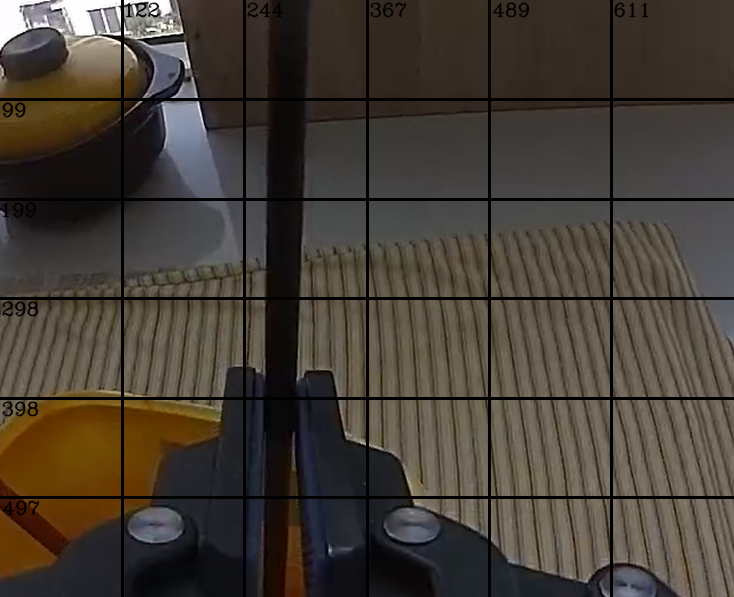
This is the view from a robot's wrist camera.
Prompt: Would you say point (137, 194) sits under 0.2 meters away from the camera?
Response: No

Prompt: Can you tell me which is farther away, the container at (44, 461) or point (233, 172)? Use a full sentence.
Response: In terms of distance to the camera, between the container at (44, 461) and point (233, 172) the larger belongs to point (233, 172).

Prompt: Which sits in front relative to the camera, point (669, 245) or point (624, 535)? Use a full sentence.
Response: Looking at point (669, 245) and point (624, 535), the camera sits closer to point (624, 535).

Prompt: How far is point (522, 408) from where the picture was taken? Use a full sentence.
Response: The camera sees point (522, 408) at a depth of 0.364 meters.

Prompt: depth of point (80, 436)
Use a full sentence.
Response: Seen from the camera, point (80, 436) lies at a depth of 0.226 meters.

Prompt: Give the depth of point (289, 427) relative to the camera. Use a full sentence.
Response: The depth at point (289, 427) is 0.116 meters.

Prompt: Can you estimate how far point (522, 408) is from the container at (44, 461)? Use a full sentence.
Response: A string stretched from the container at (44, 461) to point (522, 408) would measure 0.239 meters.

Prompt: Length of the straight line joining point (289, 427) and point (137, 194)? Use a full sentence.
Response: As the crow flies, point (289, 427) to point (137, 194) is 0.421 meters.

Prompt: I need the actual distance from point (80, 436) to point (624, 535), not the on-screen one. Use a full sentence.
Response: The 3D distance between point (80, 436) and point (624, 535) comes to 0.251 meters.

